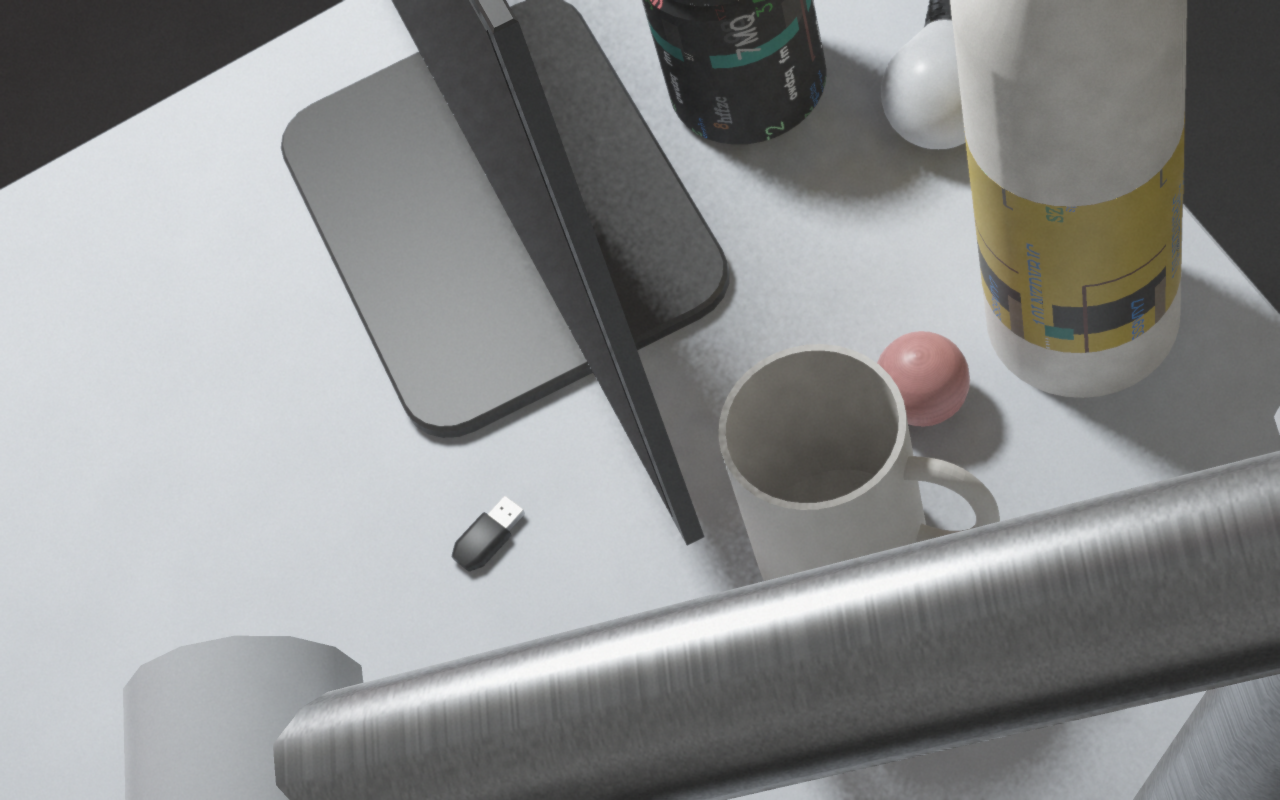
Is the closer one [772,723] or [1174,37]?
[772,723]

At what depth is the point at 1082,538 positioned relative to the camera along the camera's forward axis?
0.520 metres

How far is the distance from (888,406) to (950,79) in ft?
0.649

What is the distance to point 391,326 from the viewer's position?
3.797ft

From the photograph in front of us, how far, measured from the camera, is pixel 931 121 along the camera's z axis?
3.687 ft

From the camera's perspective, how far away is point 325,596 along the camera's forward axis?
3.617ft

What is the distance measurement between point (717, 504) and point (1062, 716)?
0.564 m

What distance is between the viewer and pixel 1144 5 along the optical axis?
2.866ft

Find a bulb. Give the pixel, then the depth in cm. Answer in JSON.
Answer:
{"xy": [926, 84], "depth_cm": 111.9}

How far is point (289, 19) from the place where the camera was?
2.082m

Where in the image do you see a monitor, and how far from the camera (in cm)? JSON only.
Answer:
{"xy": [463, 250], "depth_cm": 117.2}

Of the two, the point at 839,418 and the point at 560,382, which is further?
the point at 560,382

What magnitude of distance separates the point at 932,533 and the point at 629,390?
0.742ft

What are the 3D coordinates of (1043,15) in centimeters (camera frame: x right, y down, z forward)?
(14.6, -14.0, 87.0)

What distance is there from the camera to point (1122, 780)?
0.991m

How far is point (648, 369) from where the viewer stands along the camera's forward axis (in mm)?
1131

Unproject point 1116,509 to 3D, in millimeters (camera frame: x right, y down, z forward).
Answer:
(104, 24, 523)

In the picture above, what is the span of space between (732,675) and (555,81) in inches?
28.16

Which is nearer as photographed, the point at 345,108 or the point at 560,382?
the point at 560,382
